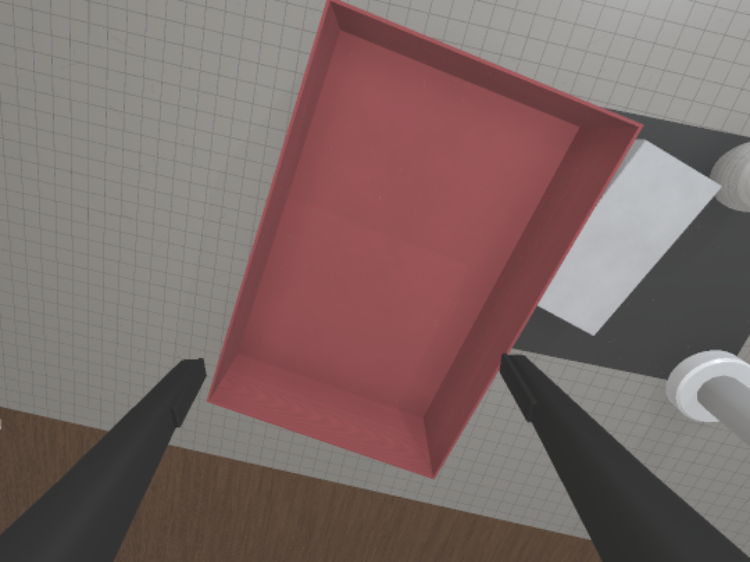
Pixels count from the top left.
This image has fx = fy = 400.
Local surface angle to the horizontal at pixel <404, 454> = 90 deg
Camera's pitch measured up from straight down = 21 deg
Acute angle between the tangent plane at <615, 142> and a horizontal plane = 90 deg
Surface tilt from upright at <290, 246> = 90 deg
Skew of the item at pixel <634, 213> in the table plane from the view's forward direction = 29 deg
